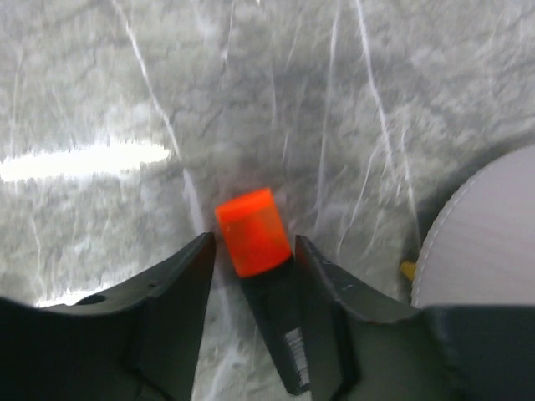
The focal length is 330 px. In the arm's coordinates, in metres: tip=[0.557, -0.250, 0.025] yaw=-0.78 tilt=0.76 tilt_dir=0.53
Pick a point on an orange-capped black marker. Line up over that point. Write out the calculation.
Orange-capped black marker: at (249, 220)
Where the gripper would land: (253, 241)
Error right in the image ≈ -0.004 m
Error up in the image ≈ 0.013 m
Image right, in the arm's axes = (cos(yaw), sin(yaw)) = (cos(-0.78), sin(-0.78)) = (0.711, -0.703)
Image up, in the arm's axes = (-sin(yaw), cos(yaw)) = (0.703, 0.711)
Move = error right · image right + error up · image up = -0.004 · (0.711, -0.703) + 0.013 · (0.703, 0.711) = (0.006, 0.012) m
Goal = tip + move = (0.557, -0.250) + (0.006, 0.012) = (0.563, -0.238) m
Length of the move = √(0.006² + 0.012²) = 0.013 m
Lined up before the move (within 0.02 m)? 0.013 < 0.02, so yes
